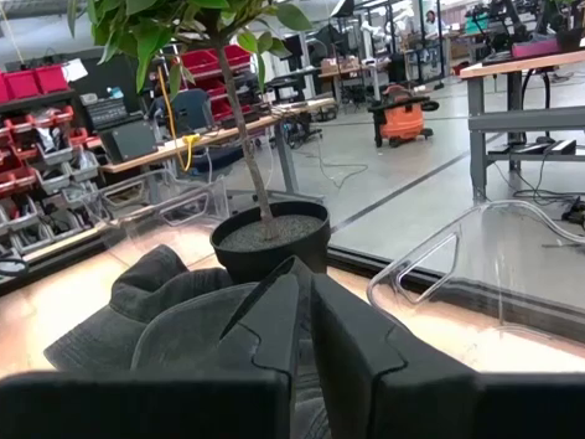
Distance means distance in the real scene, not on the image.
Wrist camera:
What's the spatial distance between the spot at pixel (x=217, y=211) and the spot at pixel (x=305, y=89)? 5.2 m
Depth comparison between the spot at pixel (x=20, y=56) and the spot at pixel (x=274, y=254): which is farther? the spot at pixel (x=20, y=56)
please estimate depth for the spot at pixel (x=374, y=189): 3.4 m
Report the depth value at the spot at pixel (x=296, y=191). 3.7 m
